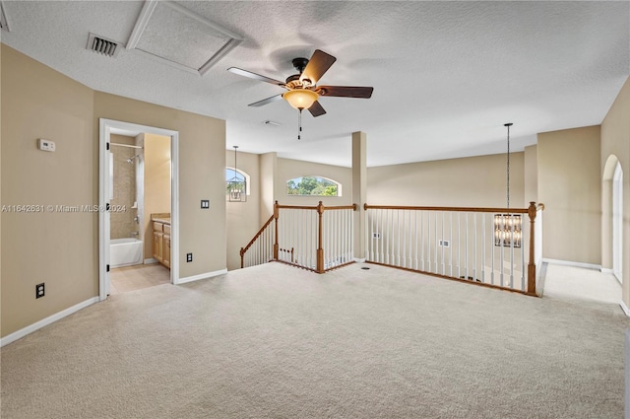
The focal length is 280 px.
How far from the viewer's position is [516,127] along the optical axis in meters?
4.82

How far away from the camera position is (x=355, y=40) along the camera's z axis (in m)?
2.23

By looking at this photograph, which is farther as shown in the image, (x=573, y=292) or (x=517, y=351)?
(x=573, y=292)

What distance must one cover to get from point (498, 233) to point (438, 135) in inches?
82.5

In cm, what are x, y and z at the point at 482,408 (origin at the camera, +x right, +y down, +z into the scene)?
(93, 110, 154)

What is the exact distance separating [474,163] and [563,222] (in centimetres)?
317

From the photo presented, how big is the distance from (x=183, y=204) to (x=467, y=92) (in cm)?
396

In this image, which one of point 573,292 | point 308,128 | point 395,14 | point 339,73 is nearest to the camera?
point 395,14

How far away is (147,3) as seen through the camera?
1.79 metres

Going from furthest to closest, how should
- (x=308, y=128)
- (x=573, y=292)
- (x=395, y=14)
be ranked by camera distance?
(x=308, y=128)
(x=573, y=292)
(x=395, y=14)

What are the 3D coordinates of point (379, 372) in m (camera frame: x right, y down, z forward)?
(0.43, 1.09, 1.86)

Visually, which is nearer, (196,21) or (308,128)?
(196,21)

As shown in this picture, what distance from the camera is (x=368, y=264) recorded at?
496 cm

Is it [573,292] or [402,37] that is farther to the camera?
[573,292]

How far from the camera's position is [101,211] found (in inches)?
129

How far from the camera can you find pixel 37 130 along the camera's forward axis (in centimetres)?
258

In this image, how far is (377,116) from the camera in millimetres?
4223

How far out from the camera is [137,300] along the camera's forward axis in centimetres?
329

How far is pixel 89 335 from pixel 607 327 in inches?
181

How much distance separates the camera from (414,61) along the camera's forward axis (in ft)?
8.40

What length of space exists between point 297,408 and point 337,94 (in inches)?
95.0

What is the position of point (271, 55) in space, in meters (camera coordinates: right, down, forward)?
(-0.39, -1.35, 2.46)

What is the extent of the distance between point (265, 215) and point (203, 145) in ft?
11.8
